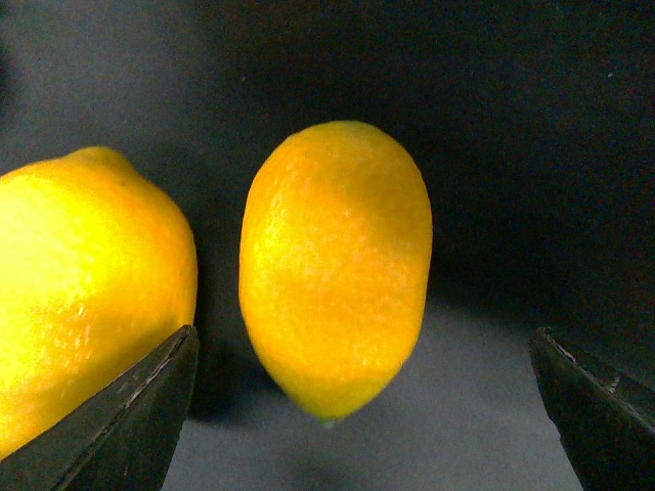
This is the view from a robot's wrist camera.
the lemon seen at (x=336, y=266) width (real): 0.048 metres
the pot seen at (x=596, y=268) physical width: not in view
